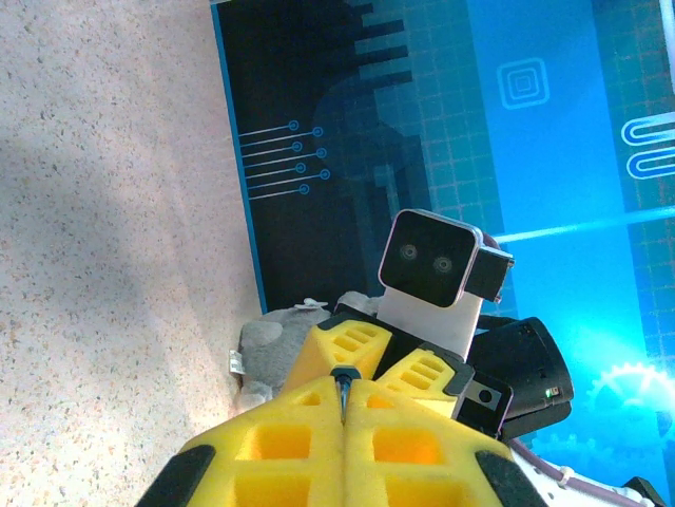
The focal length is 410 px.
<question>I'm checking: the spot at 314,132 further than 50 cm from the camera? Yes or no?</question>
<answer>yes</answer>
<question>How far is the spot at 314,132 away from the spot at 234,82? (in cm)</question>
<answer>Around 16.5 cm.</answer>
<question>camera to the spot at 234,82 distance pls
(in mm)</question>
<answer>Roughly 704 mm from the viewpoint.</answer>
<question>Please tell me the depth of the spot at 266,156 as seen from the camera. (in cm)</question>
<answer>It's about 70.1 cm away.</answer>
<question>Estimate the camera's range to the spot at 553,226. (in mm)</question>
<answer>About 666 mm from the camera.</answer>
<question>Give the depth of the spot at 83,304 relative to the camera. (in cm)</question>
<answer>Somewhere near 25.5 cm.</answer>
